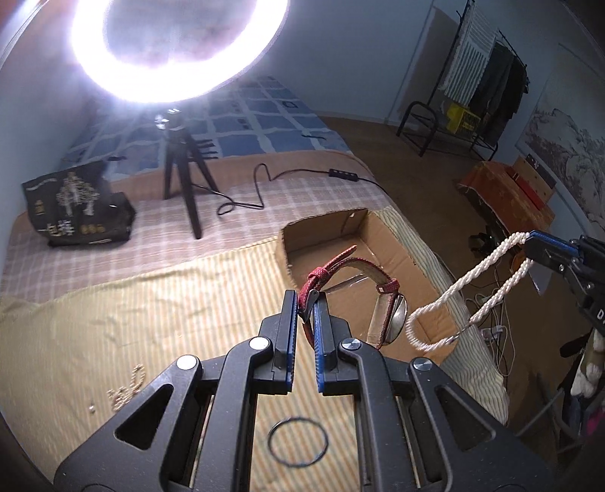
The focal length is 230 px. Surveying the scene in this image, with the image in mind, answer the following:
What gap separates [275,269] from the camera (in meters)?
0.34

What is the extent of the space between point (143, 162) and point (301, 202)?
41.5cm

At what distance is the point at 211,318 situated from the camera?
27.5 centimetres

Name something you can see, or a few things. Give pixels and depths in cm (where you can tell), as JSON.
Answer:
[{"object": "wristwatch", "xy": [388, 314], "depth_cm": 11.7}, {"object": "open cardboard box", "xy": [412, 265], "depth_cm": 32.0}, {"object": "necklace", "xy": [473, 295]}, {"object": "black ring", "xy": [298, 441]}]

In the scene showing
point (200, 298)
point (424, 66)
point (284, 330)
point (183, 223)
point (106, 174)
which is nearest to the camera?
point (284, 330)

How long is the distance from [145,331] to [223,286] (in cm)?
13.1

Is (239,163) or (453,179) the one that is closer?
(239,163)

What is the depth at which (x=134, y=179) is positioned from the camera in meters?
0.41

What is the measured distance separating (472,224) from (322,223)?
4.288ft

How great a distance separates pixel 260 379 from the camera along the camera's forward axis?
0.07 m

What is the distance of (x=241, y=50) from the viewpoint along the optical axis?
0.20 metres

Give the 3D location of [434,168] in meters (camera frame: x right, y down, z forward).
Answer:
(1.004, -0.540, 1.523)

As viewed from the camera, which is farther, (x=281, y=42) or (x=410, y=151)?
(x=410, y=151)

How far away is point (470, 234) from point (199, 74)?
142.3 cm

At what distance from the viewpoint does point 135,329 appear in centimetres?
23.5

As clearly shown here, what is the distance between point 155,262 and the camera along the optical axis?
30.5cm

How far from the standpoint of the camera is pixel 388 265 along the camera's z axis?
362 millimetres

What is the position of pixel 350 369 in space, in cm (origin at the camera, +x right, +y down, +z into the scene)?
(1.6, 4.5, 7.1)
